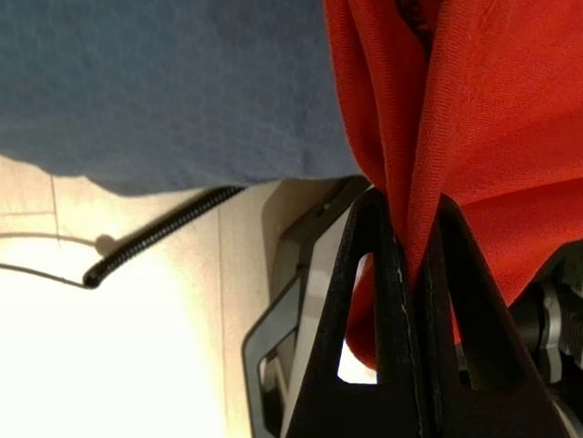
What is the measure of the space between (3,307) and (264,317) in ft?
1.210

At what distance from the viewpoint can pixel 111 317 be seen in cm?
80.4

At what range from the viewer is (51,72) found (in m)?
0.208

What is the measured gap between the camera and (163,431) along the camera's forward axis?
871 millimetres

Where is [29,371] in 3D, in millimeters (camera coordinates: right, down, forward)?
(-338, 198, 805)

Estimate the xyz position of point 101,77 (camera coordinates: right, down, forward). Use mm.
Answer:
(-64, -48, 208)

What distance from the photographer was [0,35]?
0.660 feet

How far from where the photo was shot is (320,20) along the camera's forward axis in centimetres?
20.0

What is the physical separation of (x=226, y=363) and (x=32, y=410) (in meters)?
0.260

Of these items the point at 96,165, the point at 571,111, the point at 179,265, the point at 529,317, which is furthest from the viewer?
the point at 179,265

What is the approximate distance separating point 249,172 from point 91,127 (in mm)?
69

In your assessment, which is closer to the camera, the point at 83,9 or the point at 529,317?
the point at 83,9

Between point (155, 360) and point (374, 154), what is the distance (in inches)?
29.71

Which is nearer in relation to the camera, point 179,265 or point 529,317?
point 529,317

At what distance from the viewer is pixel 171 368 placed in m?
0.841

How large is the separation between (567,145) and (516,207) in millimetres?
25

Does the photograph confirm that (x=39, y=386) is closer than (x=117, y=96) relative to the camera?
No

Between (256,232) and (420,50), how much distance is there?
674 mm

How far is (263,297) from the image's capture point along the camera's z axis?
83.2 centimetres

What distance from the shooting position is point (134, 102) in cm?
21.6

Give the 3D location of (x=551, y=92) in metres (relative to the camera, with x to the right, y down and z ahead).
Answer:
(0.077, -0.038, 0.169)

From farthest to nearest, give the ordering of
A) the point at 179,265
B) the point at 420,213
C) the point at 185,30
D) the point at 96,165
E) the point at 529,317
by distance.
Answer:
the point at 179,265 → the point at 529,317 → the point at 96,165 → the point at 185,30 → the point at 420,213

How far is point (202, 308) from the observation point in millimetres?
822
